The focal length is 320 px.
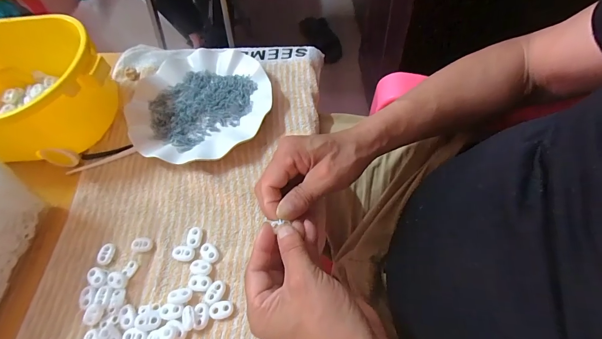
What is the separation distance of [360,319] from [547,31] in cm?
35.8

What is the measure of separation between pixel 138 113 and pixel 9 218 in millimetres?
173

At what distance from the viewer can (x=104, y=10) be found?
1306mm

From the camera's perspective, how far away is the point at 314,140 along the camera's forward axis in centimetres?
29.4

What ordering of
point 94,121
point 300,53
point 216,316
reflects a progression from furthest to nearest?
point 300,53
point 94,121
point 216,316

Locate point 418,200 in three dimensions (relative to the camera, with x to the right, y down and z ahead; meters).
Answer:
(0.137, 0.036, 0.371)

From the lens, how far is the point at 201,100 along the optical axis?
425 mm

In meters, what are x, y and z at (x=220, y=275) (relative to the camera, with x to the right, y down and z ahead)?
(-0.081, 0.106, 0.318)

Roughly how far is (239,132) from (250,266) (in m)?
0.181

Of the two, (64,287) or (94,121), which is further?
(94,121)

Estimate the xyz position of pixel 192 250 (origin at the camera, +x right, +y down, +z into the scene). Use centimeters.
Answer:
(-11.3, 8.4, 33.1)

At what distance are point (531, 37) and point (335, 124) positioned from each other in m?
0.241

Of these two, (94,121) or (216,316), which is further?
(94,121)

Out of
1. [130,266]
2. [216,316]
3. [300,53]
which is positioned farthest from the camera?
[300,53]

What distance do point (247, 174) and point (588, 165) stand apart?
0.302 meters

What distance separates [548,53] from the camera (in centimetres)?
31.6

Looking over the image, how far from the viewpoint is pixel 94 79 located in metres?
0.357

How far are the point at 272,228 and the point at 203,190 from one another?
120 mm

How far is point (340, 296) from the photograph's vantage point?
0.753 ft

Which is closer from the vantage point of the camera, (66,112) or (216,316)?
(216,316)

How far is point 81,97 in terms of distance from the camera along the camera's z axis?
1.149ft

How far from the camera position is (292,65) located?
18.03 inches

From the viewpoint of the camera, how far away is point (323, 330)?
8.58 inches
